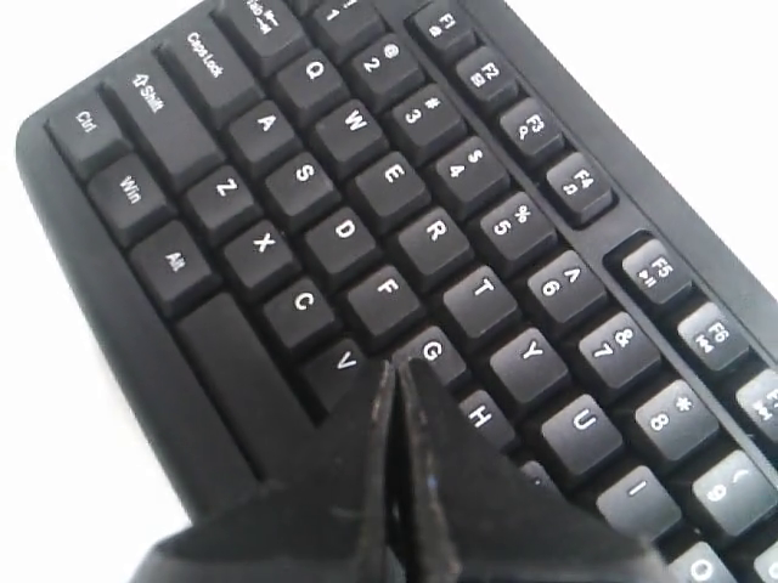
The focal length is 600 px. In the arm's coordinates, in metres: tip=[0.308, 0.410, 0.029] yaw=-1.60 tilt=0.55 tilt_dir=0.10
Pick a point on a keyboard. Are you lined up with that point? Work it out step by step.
Keyboard: at (296, 191)
Spot straight below the gripper: (399, 427)
Gap right in the image ~ -0.029 m
Gap up in the image ~ 0.059 m
Image right, in the arm's axes = (cos(yaw), sin(yaw)) = (cos(-1.60), sin(-1.60)) = (-0.029, -1.000)
Image up, in the arm's axes = (-sin(yaw), cos(yaw)) = (1.000, -0.029)
Move = gap right * image right + gap up * image up = -0.029 * (-0.029, -1.000) + 0.059 * (1.000, -0.029) = (0.060, 0.027) m
Target = tip + move = (0.308, 0.410) + (0.060, 0.027) = (0.368, 0.437) m
Distance to move = sqrt(0.060**2 + 0.027**2) = 0.066 m
Lined up (within 0.02 m)? 0.066 >= 0.02, so no
